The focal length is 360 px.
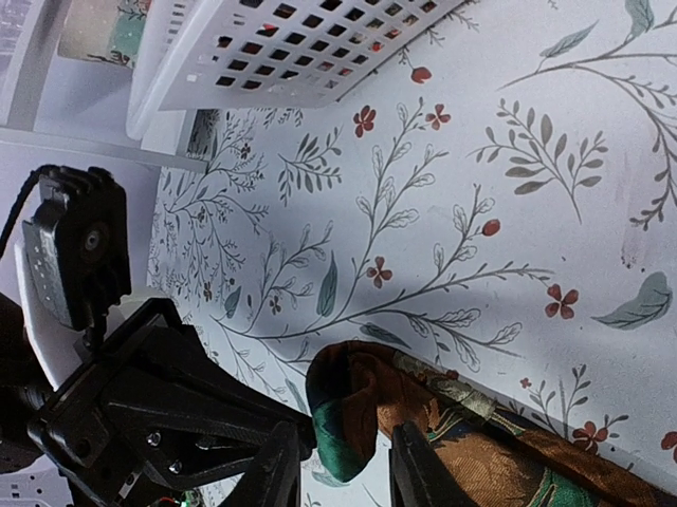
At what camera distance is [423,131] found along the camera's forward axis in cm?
15.3

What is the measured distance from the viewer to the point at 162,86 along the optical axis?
0.347 ft

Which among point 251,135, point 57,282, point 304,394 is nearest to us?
point 57,282

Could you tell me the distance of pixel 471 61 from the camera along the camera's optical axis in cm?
13.6

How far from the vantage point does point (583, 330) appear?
100 millimetres

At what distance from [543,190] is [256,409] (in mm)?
131

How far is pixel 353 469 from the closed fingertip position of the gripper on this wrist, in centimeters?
2.5

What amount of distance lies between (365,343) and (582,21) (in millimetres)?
168

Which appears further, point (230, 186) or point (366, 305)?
point (230, 186)

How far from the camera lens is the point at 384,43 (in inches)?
5.81

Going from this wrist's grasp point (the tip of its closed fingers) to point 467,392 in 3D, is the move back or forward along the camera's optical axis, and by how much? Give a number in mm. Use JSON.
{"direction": "forward", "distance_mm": 34}

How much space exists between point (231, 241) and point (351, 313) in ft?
0.46

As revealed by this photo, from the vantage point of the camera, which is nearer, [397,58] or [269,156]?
[397,58]

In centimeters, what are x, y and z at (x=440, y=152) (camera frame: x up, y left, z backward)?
(4.2, -4.3, -14.6)

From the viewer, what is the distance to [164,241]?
416 millimetres

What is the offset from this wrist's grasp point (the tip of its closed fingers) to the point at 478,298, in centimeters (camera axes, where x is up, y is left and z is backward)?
(3.4, -5.1, -3.7)

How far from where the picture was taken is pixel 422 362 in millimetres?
145

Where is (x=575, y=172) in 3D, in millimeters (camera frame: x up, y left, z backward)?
(27, -81, -105)

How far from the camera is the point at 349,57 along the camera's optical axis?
0.15m

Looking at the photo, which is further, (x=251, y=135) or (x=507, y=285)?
(x=251, y=135)

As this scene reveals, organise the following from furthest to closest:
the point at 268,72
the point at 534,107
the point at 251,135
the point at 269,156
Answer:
the point at 251,135 → the point at 269,156 → the point at 268,72 → the point at 534,107

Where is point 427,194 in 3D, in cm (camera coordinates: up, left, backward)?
(2.4, -3.7, -15.0)

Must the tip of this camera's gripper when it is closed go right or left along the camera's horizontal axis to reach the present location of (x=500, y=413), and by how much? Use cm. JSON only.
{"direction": "right", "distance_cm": 5.7}

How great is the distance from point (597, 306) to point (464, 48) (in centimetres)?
12.0

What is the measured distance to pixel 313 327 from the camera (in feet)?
0.65

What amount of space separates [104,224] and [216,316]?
0.647 feet

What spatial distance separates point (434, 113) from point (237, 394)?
143 mm
